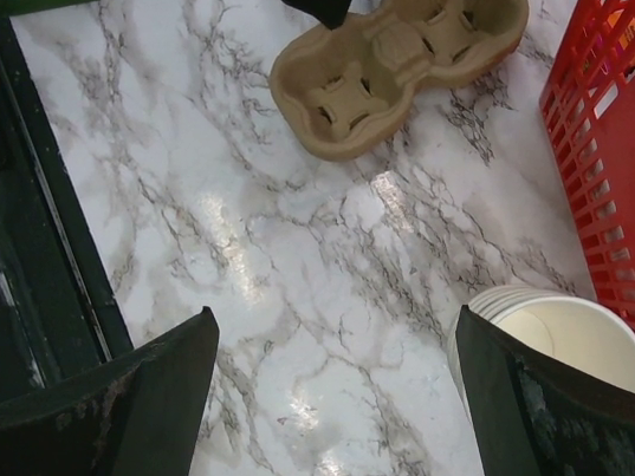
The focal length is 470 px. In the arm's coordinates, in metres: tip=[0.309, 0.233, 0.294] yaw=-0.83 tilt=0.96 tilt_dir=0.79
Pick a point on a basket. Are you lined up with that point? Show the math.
Basket: at (633, 116)
Going straight down, the gripper lands at: (370, 310)
Gap right in the picture ≈ 0.152 m
Gap up in the picture ≈ 0.108 m
Picture right, in the arm's axes = (cos(yaw), sin(yaw)) = (cos(-0.83), sin(-0.83)) = (0.675, -0.738)
Picture up, in the arm's axes = (-sin(yaw), cos(yaw)) = (0.738, 0.675)
Move = gap right × picture right + gap up × picture up = 0.152 × (0.675, -0.738) + 0.108 × (0.738, 0.675) = (0.182, -0.039) m
Target = tip + move = (0.309, 0.233) + (0.182, -0.039) = (0.491, 0.194) m
Distance to move = √(0.182² + (-0.039)²) = 0.186 m
Lined up (within 0.02 m)? 0.186 ≥ 0.02, so no
